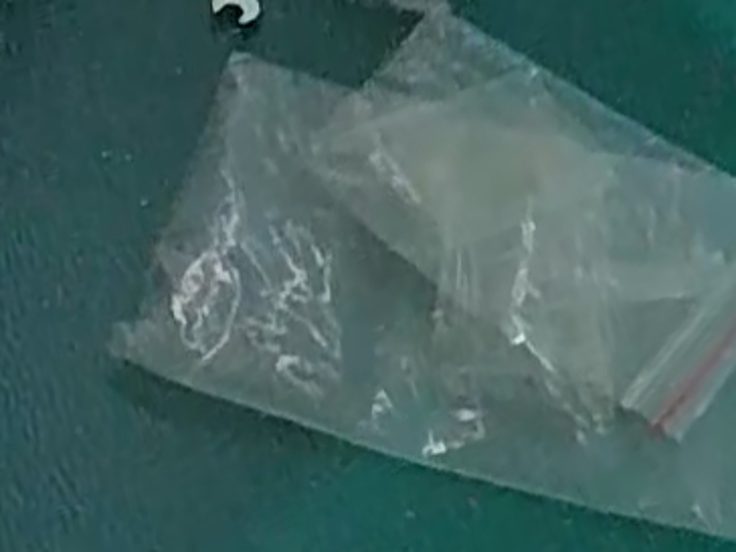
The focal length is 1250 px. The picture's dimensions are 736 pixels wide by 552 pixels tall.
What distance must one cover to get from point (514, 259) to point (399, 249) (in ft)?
0.095

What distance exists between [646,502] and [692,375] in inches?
1.51

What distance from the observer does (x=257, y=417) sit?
0.286 m

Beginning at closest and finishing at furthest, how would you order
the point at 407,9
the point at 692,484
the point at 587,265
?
the point at 692,484, the point at 587,265, the point at 407,9

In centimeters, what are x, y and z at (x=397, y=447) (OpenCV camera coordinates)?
(0.7, 3.9, 28.6)

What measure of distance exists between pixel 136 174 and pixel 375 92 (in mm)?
70

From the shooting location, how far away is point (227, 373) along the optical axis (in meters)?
0.291

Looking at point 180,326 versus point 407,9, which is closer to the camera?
point 180,326

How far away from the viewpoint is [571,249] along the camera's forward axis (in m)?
0.322

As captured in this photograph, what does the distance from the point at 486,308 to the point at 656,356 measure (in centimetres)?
4.3

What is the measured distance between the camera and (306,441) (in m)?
0.287

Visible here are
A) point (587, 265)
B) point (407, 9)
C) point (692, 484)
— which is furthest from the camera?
point (407, 9)

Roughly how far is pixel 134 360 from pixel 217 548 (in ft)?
0.173

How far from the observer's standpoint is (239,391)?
288 mm

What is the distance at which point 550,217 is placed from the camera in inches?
12.84

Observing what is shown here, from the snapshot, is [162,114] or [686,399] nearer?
[686,399]

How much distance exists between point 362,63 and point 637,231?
9.1 centimetres

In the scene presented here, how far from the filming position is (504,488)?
283 millimetres

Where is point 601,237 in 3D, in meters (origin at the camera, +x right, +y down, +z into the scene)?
(0.060, -0.010, 0.326)

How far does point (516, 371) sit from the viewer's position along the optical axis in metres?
0.296

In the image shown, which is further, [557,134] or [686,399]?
[557,134]

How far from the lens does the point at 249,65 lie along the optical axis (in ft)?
1.193

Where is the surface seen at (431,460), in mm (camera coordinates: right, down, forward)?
(15, 42, 286)
